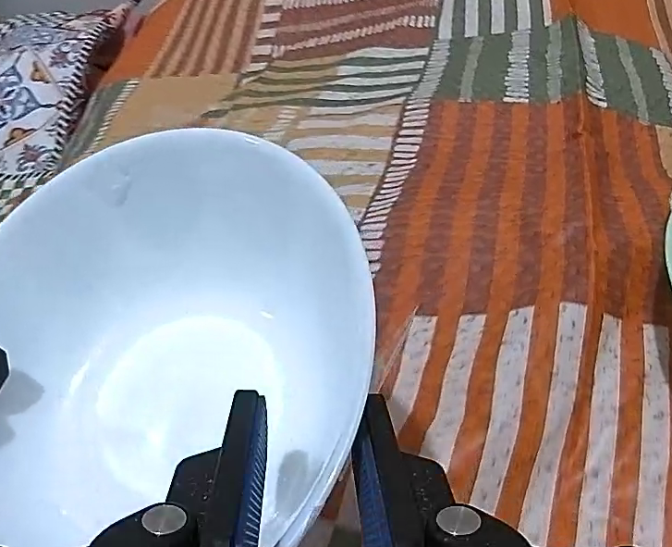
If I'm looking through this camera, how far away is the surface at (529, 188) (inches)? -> 11.9 inches
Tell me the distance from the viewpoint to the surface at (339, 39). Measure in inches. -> 20.9 inches
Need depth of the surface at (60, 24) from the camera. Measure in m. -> 0.719 metres
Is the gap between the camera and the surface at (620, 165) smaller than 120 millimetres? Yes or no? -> no
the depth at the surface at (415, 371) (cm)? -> 25.1 centimetres
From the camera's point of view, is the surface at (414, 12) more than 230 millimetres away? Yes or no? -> yes
